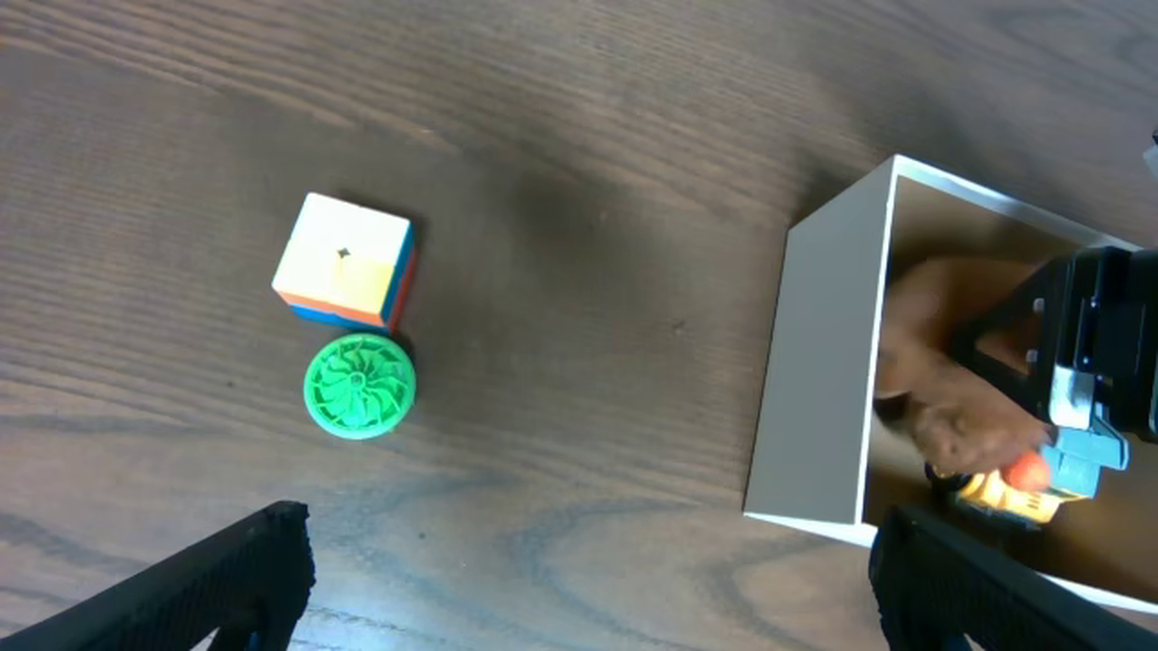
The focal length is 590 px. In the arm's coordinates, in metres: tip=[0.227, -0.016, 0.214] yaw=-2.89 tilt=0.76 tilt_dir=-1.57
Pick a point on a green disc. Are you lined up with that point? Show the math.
Green disc: at (359, 373)
Spot straight below the gripper: (479, 502)
Error right in the image ≈ -0.063 m
Error up in the image ≈ 0.061 m
Image right, in the arm's axes = (cos(yaw), sin(yaw)) = (cos(-2.89), sin(-2.89)) = (-0.969, -0.249)
Image up, in the arm's axes = (-sin(yaw), cos(yaw)) = (0.249, -0.969)
Move = error right × image right + error up × image up = -0.063 × (-0.969, -0.249) + 0.061 × (0.249, -0.969) = (0.076, -0.043) m
New position = tip + move = (0.227, -0.016) + (0.076, -0.043) = (0.303, -0.059) m
Length of the move = √(0.076² + (-0.043)²) = 0.087 m
Lined up (within 0.02 m)? 0.087 ≥ 0.02, so no
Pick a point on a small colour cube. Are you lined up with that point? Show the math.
Small colour cube: at (344, 273)
Spot straight below the gripper: (479, 502)
Error right in the image ≈ -0.071 m
Error up in the image ≈ 0.102 m
Image right, in the arm's axes = (cos(yaw), sin(yaw)) = (cos(-2.89), sin(-2.89)) = (-0.969, -0.249)
Image up, in the arm's axes = (-sin(yaw), cos(yaw)) = (0.249, -0.969)
Move = error right × image right + error up × image up = -0.071 × (-0.969, -0.249) + 0.102 × (0.249, -0.969) = (0.094, -0.081) m
New position = tip + move = (0.227, -0.016) + (0.094, -0.081) = (0.321, -0.097) m
Length of the move = √(0.094² + (-0.081)²) = 0.124 m
Lined up (within 0.02 m)? 0.124 ≥ 0.02, so no
